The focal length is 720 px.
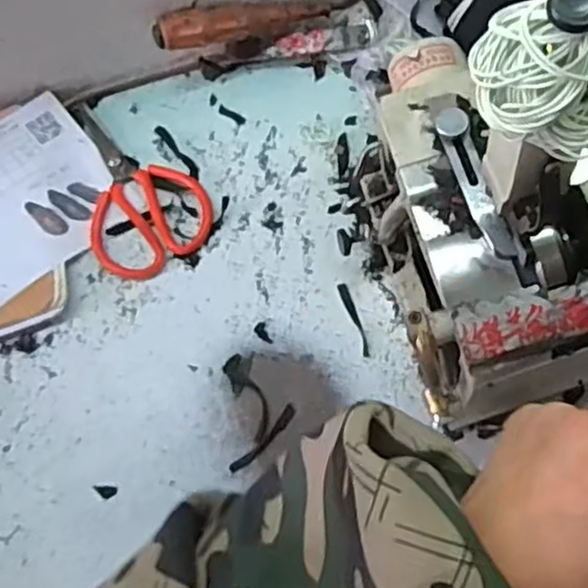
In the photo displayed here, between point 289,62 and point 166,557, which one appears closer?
point 166,557

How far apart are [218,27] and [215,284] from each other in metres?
0.23

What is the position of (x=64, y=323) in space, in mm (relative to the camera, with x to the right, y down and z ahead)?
(-192, 22, 675)

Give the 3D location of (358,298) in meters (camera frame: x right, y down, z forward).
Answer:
(0.059, 0.003, 0.633)

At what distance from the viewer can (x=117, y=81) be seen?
729mm

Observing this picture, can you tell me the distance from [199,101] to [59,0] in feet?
0.48

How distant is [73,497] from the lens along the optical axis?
631 mm

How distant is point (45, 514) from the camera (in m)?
0.63

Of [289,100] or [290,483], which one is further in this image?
[289,100]

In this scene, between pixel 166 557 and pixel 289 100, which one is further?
pixel 289 100

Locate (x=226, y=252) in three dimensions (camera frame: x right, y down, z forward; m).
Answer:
(-0.057, -0.039, 0.668)

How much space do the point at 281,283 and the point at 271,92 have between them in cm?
19.5

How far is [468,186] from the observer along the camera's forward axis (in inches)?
18.95

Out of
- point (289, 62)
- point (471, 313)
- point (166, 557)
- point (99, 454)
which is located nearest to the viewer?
point (166, 557)

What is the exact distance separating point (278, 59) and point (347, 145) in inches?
4.27

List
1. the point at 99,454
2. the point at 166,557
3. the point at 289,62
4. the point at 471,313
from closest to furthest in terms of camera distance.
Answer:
the point at 166,557
the point at 471,313
the point at 99,454
the point at 289,62

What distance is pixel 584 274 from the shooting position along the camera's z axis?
0.46 m

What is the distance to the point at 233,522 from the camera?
13.42 inches

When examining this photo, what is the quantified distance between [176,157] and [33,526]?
33.4 cm

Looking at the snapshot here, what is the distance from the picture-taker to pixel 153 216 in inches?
26.99

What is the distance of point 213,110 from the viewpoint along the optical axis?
27.85 inches

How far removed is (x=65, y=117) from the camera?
716mm

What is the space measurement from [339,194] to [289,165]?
5.7 cm
